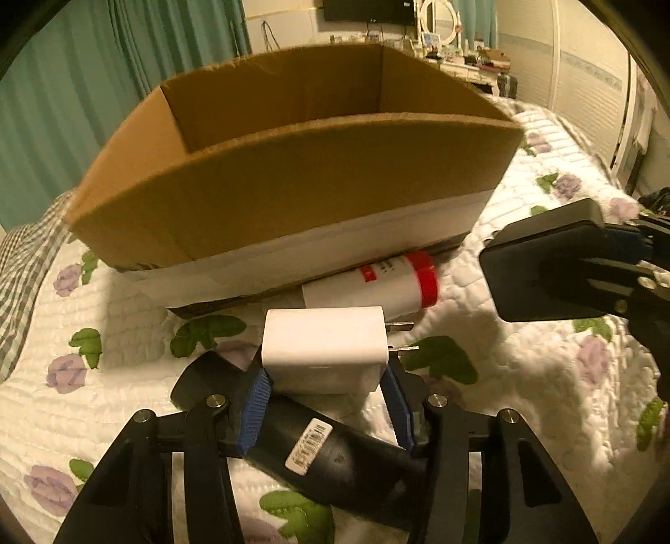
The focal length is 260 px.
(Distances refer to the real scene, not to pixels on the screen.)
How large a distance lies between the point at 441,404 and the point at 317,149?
0.307 feet

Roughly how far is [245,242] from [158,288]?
0.058m

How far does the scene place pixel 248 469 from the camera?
4.07 inches

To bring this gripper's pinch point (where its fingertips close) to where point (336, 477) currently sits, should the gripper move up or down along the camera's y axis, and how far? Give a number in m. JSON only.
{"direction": "down", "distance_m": 0.053}

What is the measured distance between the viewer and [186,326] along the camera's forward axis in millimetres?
155

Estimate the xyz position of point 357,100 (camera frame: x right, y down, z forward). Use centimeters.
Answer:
(3.4, -19.6, 21.8)

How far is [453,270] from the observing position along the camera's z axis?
16.8cm

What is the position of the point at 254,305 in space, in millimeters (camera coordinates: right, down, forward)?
(-47, 12, 165)

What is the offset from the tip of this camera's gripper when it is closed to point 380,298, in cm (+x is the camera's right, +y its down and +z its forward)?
(3.1, -2.8, 1.0)

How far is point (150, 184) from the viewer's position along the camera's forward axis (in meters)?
0.066

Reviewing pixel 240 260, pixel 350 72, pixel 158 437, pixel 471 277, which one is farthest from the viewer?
pixel 350 72

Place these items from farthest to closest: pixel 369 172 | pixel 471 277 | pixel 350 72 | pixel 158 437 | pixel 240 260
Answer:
1. pixel 350 72
2. pixel 471 277
3. pixel 240 260
4. pixel 369 172
5. pixel 158 437

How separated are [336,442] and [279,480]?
3.7cm

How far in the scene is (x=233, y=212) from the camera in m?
0.088

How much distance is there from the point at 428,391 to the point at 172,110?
27.8 centimetres

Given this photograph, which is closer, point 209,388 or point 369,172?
point 369,172

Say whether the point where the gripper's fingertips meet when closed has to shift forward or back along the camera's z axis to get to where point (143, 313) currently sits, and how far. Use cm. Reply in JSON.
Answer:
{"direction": "forward", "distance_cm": 2.6}

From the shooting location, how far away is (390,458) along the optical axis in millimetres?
100

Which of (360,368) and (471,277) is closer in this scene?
(360,368)

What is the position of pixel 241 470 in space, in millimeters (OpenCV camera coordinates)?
(-43, 94, 102)

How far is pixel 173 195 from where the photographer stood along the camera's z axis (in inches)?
2.86

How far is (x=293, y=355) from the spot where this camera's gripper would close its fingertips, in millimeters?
36

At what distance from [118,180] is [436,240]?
187 mm

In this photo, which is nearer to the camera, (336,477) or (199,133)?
(336,477)

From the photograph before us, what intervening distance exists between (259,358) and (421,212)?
0.102 m

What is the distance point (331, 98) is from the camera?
8.36 inches

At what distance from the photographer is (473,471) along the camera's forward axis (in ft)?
0.316
